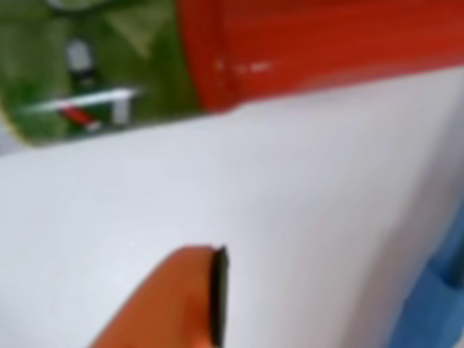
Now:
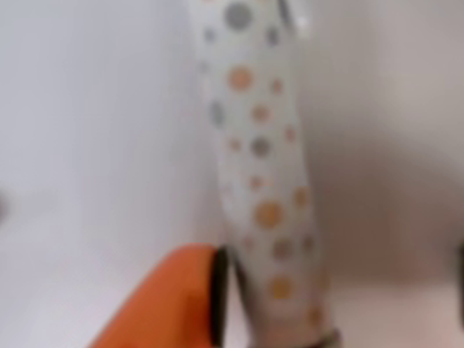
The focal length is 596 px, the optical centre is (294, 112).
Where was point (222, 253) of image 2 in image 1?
on the gripper
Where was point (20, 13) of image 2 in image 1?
out of view
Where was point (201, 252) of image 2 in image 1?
on the gripper
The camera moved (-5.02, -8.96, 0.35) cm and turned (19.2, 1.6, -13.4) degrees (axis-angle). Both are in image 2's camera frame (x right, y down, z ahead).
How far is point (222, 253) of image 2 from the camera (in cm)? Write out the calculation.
Match in image 1: it moves with the camera, so can't triangulate
Depth by eye ≈ 6.6 cm
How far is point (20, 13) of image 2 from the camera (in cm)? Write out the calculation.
Match in image 1: out of view, so can't triangulate
Depth by eye ≈ 7.0 cm
